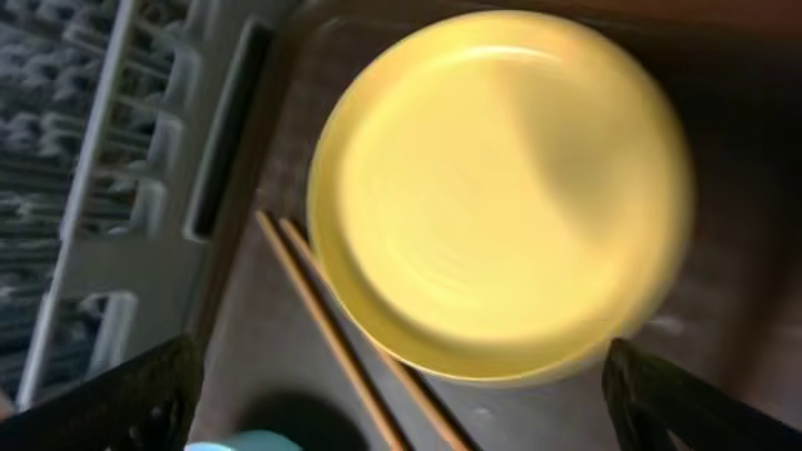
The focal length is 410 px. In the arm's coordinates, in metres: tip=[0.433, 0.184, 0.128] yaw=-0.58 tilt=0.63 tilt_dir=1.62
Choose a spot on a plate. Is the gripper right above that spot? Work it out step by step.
Plate: pixel (499, 181)
Going straight down, the gripper lands at: (495, 307)
Offset right in the image ≈ 0.003 m
Offset up in the image ≈ 0.067 m
Image right, in the arm's axes = (cos(yaw), sin(yaw)) = (cos(-0.58), sin(-0.58)) = (0.836, -0.548)
Image up, in the arm's axes = (-sin(yaw), cos(yaw)) = (0.548, 0.836)
Move = offset right · image right + offset up · image up = 0.003 · (0.836, -0.548) + 0.067 · (0.548, 0.836) = (0.039, 0.054) m
New position = tip + move = (0.433, 0.184) + (0.039, 0.054) = (0.472, 0.238) m
Distance to move = √(0.039² + 0.054²) = 0.067 m
Lined up (within 0.02 m)? 0.067 ≥ 0.02, so no
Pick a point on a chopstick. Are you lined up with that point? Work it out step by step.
Chopstick: pixel (380, 414)
Going straight down, the gripper lands at: (495, 307)
Offset right in the image ≈ -0.066 m
Offset up in the image ≈ -0.066 m
Image right, in the arm's axes = (cos(yaw), sin(yaw)) = (cos(-0.58), sin(-0.58)) = (0.836, -0.548)
Image up, in the arm's axes = (-sin(yaw), cos(yaw)) = (0.548, 0.836)
Move = offset right · image right + offset up · image up = -0.066 · (0.836, -0.548) + (-0.066) · (0.548, 0.836) = (-0.091, -0.019) m
New position = tip + move = (0.433, 0.184) + (-0.091, -0.019) = (0.342, 0.165) m
Distance to move = √((-0.091)² + (-0.019)²) = 0.093 m
Lined up (within 0.02 m)? 0.093 ≥ 0.02, so no
